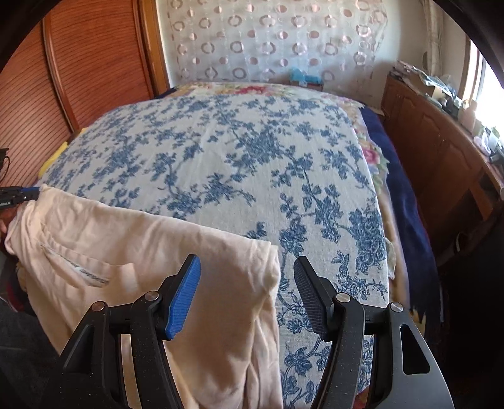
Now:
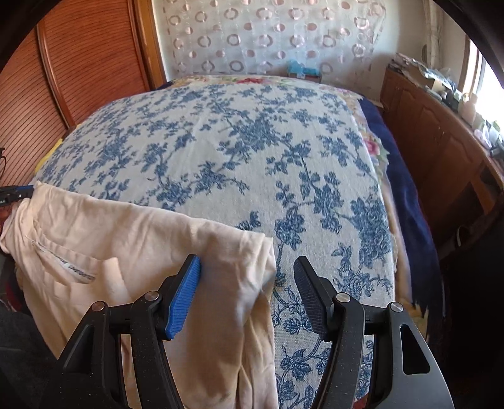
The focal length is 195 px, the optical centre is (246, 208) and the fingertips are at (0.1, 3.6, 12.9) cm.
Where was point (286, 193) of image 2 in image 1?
[290, 205]
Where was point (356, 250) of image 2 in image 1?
[353, 257]
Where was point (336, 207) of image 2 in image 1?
[335, 218]
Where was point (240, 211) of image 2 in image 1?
[247, 221]
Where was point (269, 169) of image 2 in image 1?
[274, 181]
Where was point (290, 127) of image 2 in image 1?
[293, 140]
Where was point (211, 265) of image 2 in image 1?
[221, 270]
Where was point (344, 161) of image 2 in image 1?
[344, 174]
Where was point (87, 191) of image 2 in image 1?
[96, 197]
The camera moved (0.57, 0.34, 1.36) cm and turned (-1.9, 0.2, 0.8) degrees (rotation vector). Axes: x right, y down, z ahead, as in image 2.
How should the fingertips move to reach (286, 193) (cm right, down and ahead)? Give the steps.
In image 1: (290, 205)
Lens distortion: small
With the camera's turn undone = (290, 205) rotated by (1.9, -0.2, -0.8) degrees = (289, 198)
Shift in y = 198 - 193 = 5 px, too small to triangulate
Depth ~ 17.3 cm
Right of the camera = (x - centre x) * depth / focal length = (286 - 246) * 17.3 / 195 = 3.5 cm
Down from the camera = (y - centre y) * depth / focal length = (193 - 208) * 17.3 / 195 = -1.3 cm
Offset = (right, down, depth) - fingertips = (3.5, -1.3, 17.3) - (0.1, 3.6, 12.9) = (3.4, -4.9, 4.4) cm
Would closing now pinch that exact spot? no
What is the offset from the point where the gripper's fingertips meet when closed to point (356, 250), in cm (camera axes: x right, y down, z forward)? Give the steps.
In image 1: (353, 257)
Lens distortion: too large to triangulate
Depth ~ 13.5 cm
Right of the camera ~ 8.8 cm
Down from the camera ~ 3.3 cm
Offset = (right, down, depth) - fingertips = (8.8, 3.3, 13.5) - (0.1, 3.6, 12.9) = (8.7, -0.3, 0.6) cm
Would closing now pinch that exact spot? no
